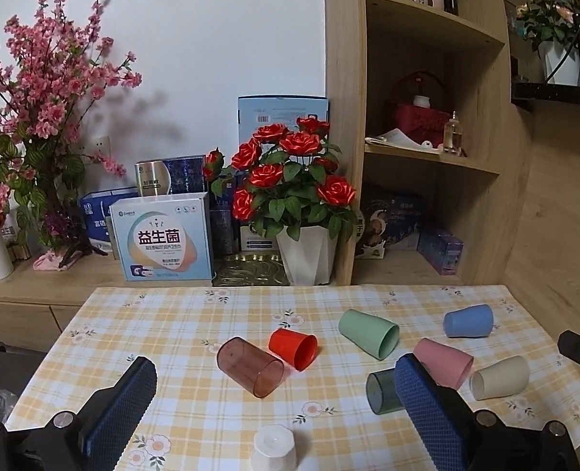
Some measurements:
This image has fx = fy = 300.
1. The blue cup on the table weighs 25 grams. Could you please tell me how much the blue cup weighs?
The blue cup weighs 25 grams.
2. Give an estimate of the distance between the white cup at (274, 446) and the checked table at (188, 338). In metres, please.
Going straight from the white cup at (274, 446) to the checked table at (188, 338) covers 0.327 m.
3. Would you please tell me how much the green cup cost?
I'm sorry, but I can't tell the green cup's price from the photo.
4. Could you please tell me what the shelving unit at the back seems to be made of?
The shelving unit seems to be made of wood or a wood-effect board.
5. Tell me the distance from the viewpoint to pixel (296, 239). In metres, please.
The camera sees pixel (296, 239) at a depth of 0.629 m.
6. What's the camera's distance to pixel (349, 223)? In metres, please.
The camera is separated from pixel (349, 223) by 0.637 m.
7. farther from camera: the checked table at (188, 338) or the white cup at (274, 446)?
Of the checked table at (188, 338) and the white cup at (274, 446), the one sitting further away is the checked table.
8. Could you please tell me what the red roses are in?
The red roses are in a white pot.
